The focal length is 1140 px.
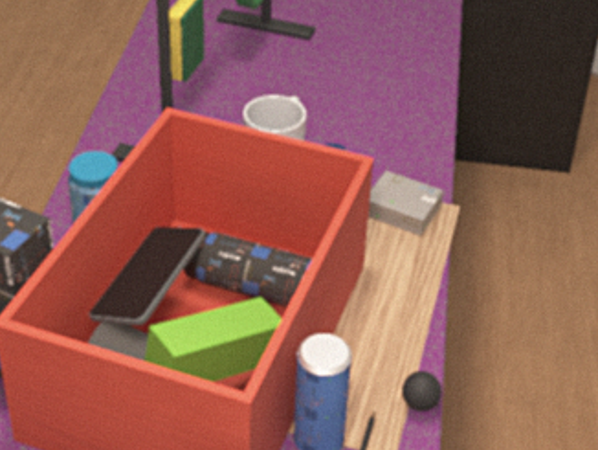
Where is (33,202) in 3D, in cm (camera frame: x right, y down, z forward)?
(-58.5, -4.9, 253.8)

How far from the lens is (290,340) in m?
1.13

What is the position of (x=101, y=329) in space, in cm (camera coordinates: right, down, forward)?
(-20.4, 10.7, 120.5)

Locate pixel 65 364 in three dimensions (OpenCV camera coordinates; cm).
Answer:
(-22.0, 13.0, 109.8)

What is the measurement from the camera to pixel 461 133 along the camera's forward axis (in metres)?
2.64

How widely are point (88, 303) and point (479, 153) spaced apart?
5.124ft

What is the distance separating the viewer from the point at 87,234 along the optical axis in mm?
1222

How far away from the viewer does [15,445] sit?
1.21 metres

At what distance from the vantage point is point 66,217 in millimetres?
1473

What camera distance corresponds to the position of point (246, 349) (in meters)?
1.18

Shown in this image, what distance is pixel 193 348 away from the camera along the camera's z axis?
1.13 meters

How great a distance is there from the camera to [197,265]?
1.35m

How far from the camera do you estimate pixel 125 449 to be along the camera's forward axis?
1.15 meters
